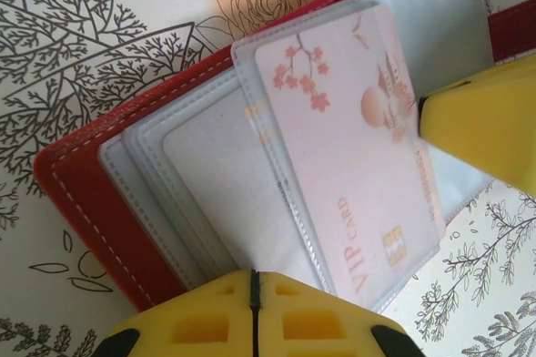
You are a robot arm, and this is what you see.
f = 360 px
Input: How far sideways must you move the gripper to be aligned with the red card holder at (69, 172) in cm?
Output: left by 4.0
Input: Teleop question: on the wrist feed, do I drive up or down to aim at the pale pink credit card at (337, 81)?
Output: up
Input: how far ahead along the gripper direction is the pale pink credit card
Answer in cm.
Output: 3.2
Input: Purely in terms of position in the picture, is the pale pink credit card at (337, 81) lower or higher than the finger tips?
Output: higher
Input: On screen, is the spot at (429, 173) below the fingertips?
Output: no
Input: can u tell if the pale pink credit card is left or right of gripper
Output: right
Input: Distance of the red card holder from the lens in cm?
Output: 7.6
